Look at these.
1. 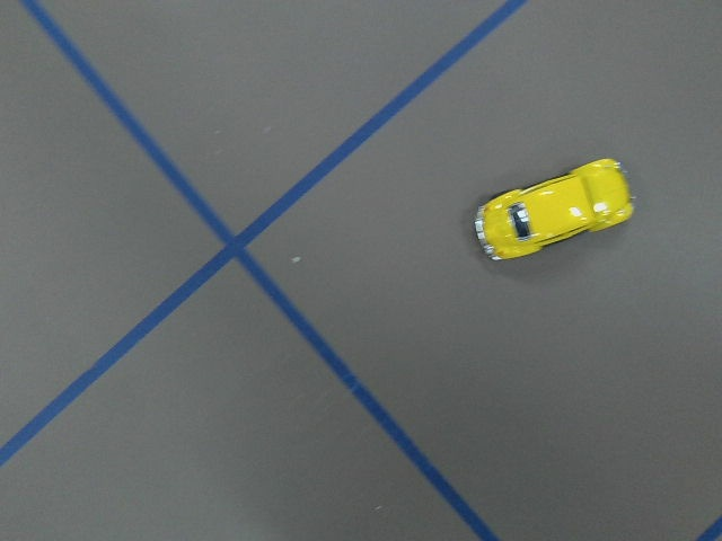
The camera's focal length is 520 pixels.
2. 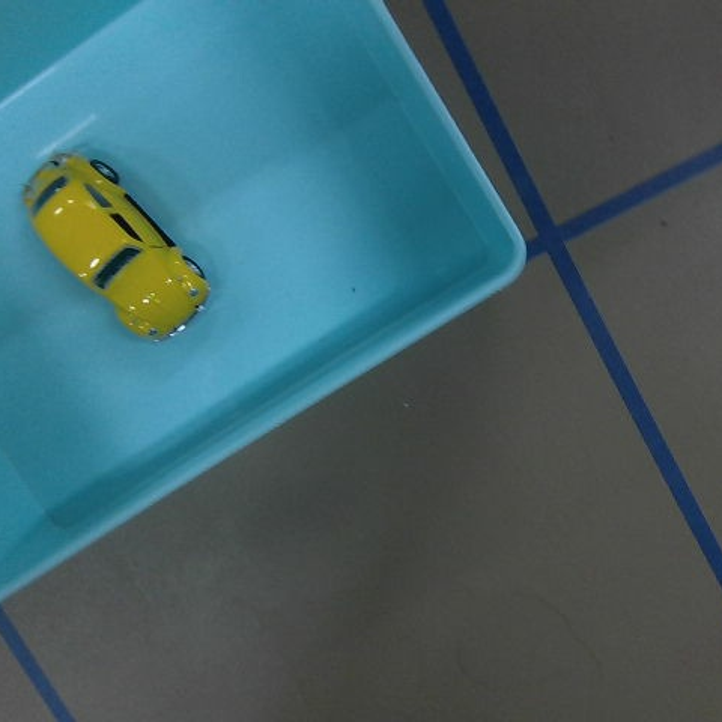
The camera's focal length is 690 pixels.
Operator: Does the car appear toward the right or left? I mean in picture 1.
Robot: right
